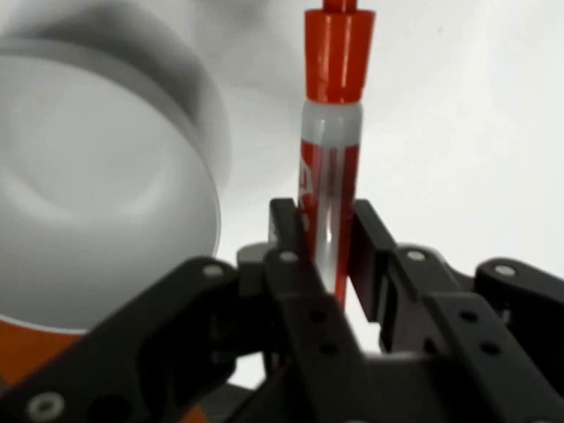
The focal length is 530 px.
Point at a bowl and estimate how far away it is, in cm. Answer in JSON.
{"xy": [43, 196], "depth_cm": 32.8}
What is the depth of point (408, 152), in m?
0.311
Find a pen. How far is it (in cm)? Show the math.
Position in the image: (333, 131)
Edge pixels: (300, 144), (359, 150)
Apparent size = √((359 - 300)² + (150 - 144)²) = 59 px
Physical size ≈ 1.6 cm
Distance from the camera = focal length × physical size / apparent size = 530 × 1.6 / 59 = 14.4 cm
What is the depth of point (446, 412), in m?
0.083
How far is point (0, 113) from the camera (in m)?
0.293
